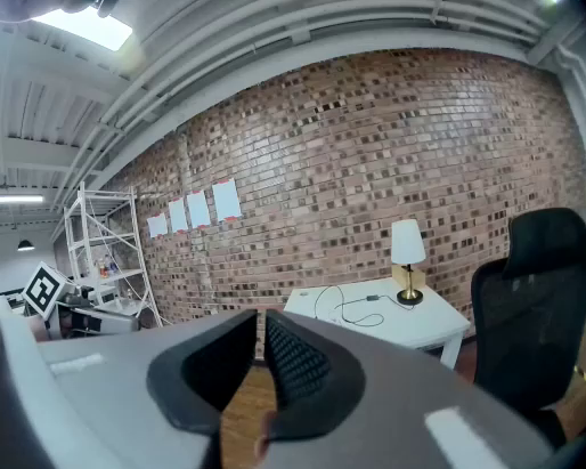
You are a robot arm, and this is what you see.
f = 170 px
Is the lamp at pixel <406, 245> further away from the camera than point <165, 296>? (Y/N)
N

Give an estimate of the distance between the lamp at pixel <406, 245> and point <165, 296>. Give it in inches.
81.7 inches

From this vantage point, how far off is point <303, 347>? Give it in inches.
3.0 inches

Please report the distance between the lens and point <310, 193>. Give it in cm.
110.6 centimetres

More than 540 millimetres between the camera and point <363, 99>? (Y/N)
Y

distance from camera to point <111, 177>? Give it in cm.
150.8 centimetres

